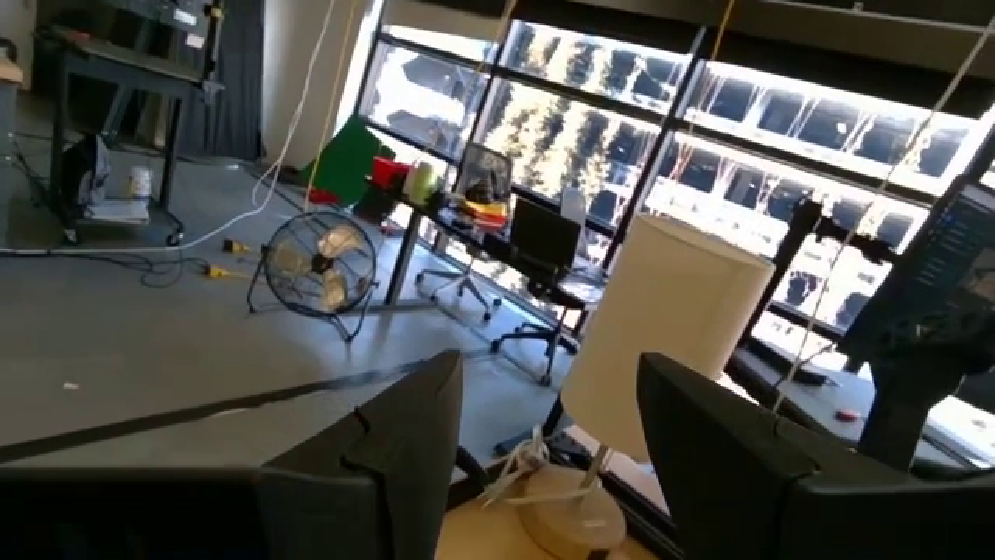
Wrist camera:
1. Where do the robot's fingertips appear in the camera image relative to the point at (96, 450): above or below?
above
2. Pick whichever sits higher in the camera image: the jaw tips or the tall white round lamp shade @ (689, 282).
the tall white round lamp shade @ (689, 282)
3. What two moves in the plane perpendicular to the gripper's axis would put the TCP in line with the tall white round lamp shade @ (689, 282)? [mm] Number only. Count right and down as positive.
(172, 110)
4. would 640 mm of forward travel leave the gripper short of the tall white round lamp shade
no
